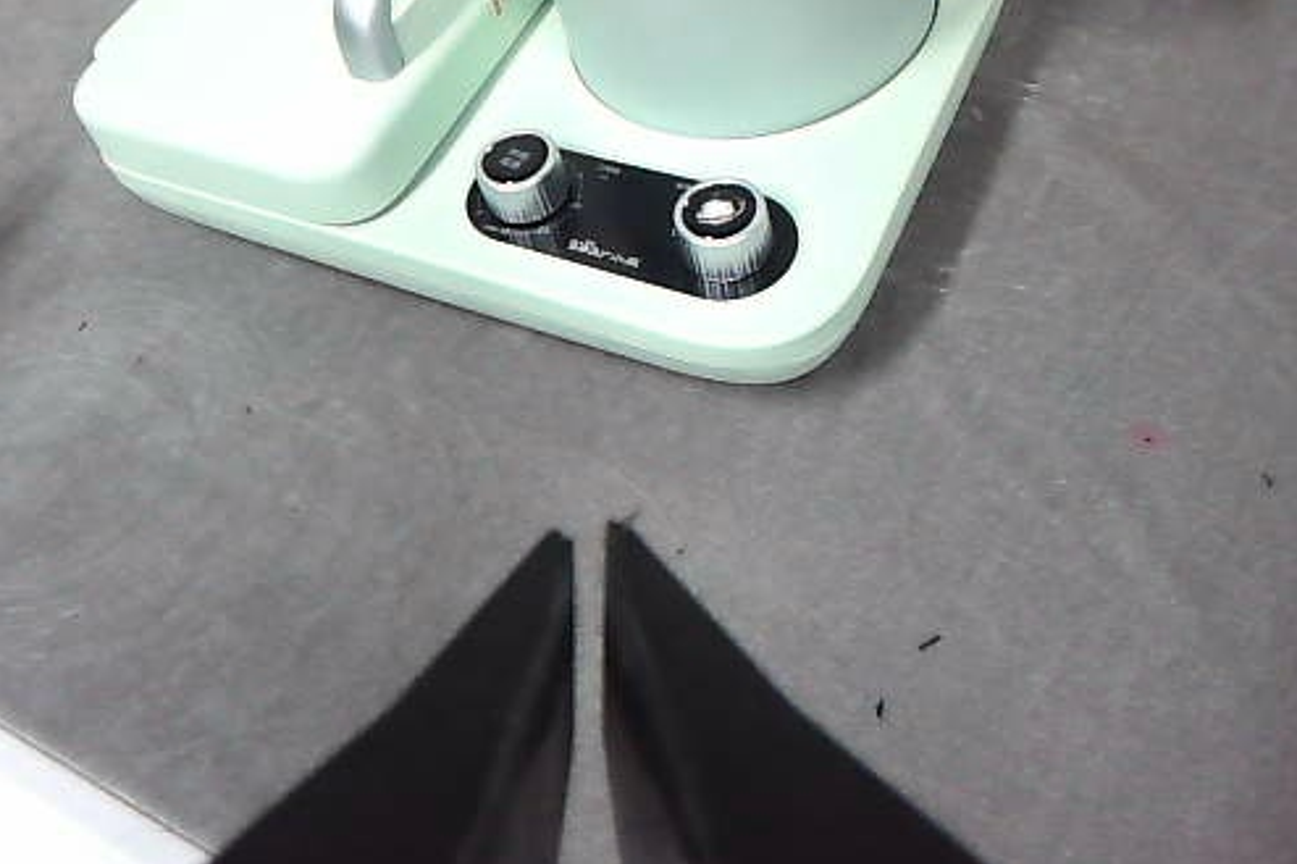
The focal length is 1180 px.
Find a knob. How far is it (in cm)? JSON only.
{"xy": [523, 172], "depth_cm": 44.4}
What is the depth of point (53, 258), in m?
0.587
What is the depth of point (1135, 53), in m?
0.514
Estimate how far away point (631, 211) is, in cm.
44.5
